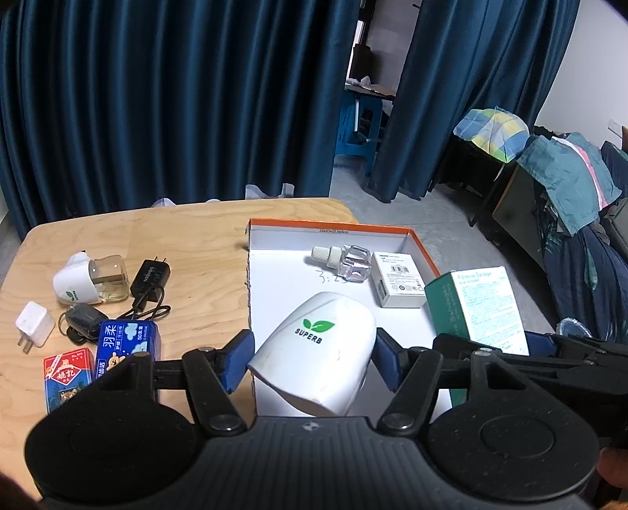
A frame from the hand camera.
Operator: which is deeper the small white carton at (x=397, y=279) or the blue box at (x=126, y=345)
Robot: The small white carton.
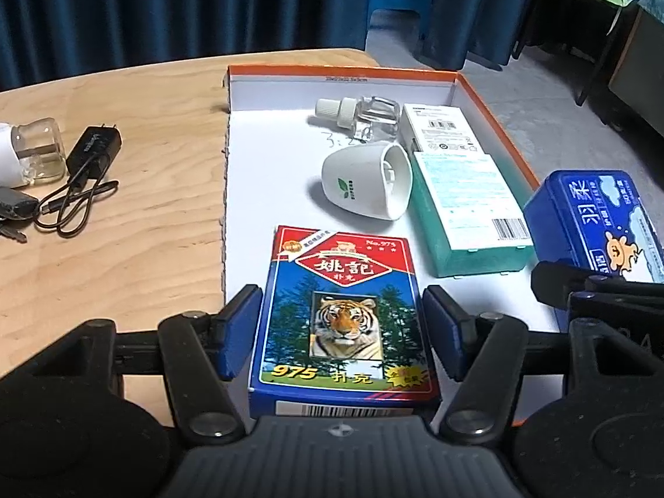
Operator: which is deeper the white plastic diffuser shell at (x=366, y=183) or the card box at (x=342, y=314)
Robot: The white plastic diffuser shell.
